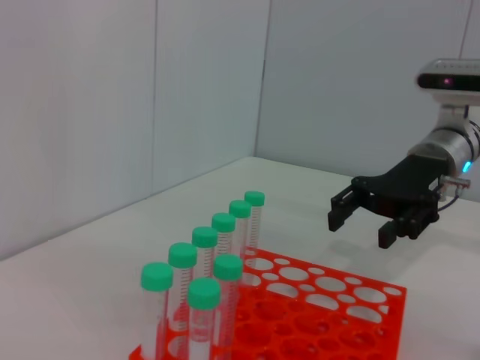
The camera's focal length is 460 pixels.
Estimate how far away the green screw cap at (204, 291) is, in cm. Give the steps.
Physical span ≈ 2.1 cm
Endpoints: (204, 277), (204, 310)
Span in pixels = 310 - 277 = 33 px
Depth = focal length · physical span / span in pixels = 460 · 2.1 / 33 = 29.3 cm
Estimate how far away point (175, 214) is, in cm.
69.5
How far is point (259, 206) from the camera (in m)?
0.461
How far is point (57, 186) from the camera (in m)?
0.577
